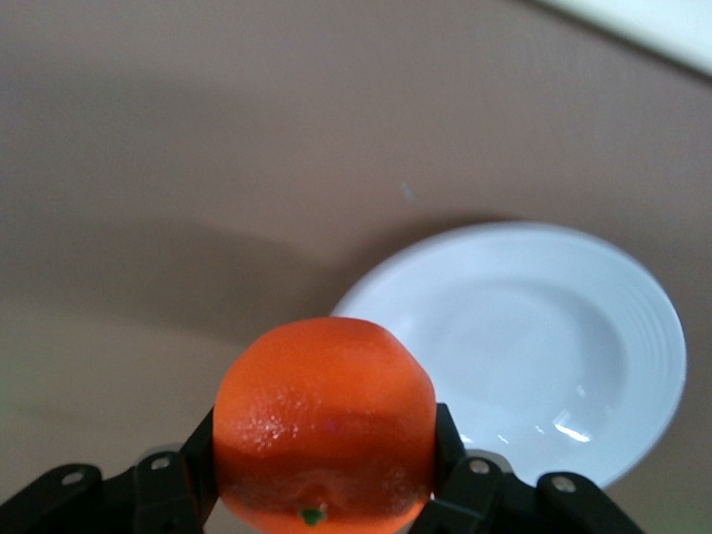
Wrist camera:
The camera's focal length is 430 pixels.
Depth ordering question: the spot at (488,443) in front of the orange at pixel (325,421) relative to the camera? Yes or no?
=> no
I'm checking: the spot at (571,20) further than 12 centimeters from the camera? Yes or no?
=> yes
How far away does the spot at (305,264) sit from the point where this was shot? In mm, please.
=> That's 258 millimeters.
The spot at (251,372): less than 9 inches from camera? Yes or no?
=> yes
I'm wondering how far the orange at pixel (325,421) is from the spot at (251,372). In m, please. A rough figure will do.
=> Just about 0.03 meters.
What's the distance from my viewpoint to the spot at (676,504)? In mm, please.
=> Its depth is about 321 millimeters.
